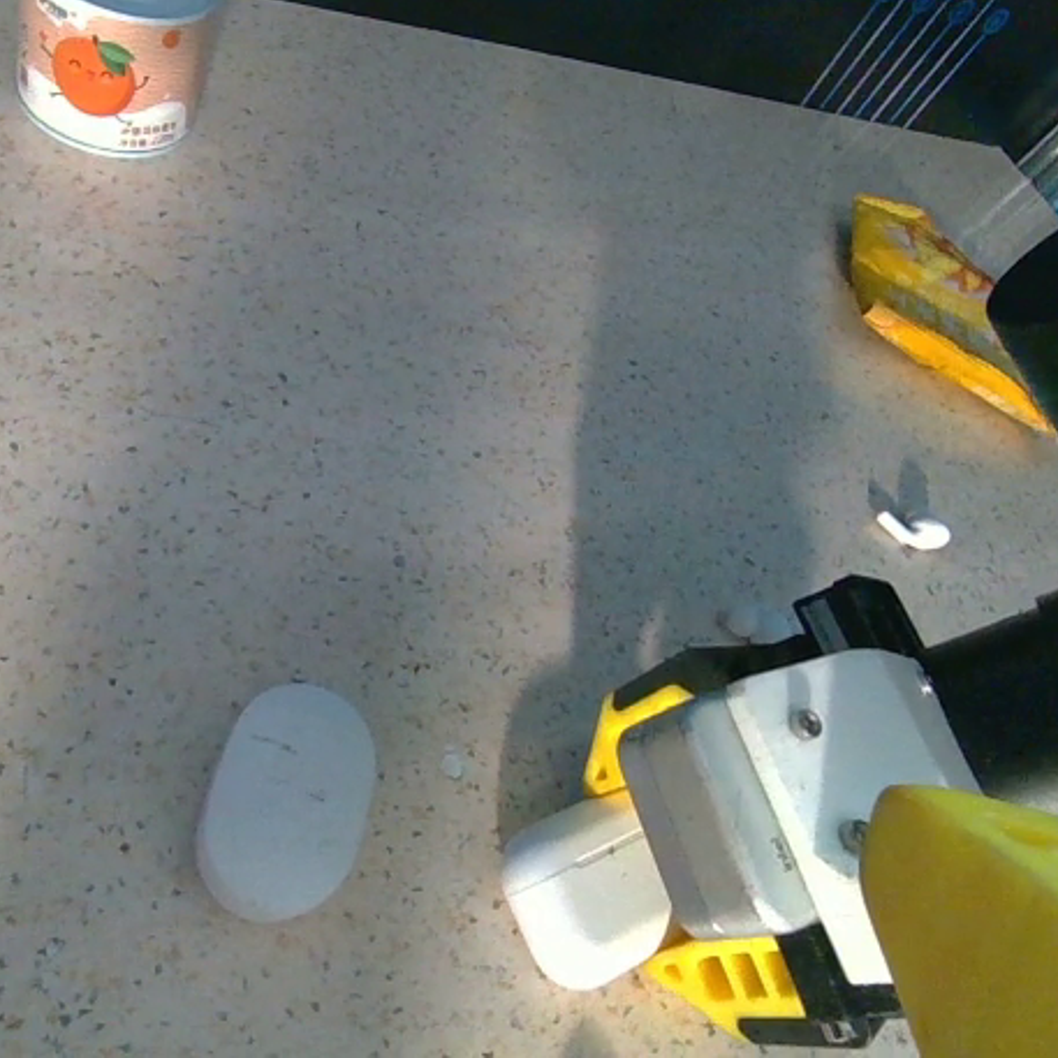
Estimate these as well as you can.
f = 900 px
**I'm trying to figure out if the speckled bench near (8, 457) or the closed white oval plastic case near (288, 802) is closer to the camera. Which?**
the closed white oval plastic case

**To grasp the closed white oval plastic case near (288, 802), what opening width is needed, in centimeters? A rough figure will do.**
4 centimeters

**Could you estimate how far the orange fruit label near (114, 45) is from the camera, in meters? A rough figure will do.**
0.34 meters

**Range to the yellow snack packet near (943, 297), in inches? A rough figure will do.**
20 inches

